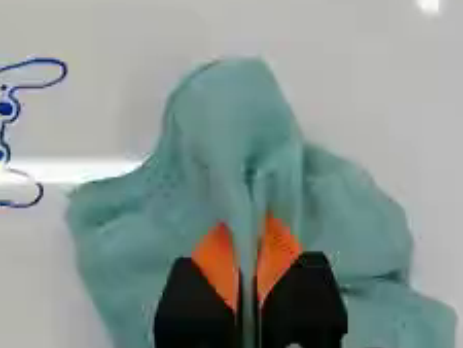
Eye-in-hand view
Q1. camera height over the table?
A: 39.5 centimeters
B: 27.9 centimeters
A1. B

